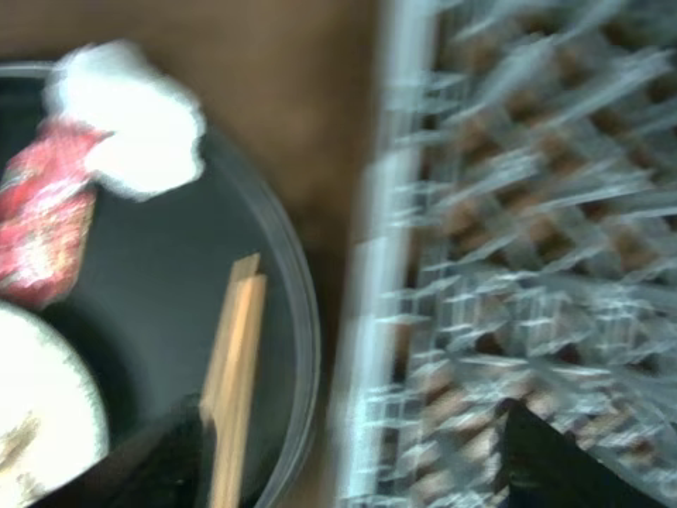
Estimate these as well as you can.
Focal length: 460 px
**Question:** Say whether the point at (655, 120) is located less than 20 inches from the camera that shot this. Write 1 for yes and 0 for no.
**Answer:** 1

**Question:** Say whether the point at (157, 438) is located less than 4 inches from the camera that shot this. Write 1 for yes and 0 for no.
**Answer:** 1

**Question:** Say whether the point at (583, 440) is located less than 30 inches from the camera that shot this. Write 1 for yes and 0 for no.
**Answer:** 1

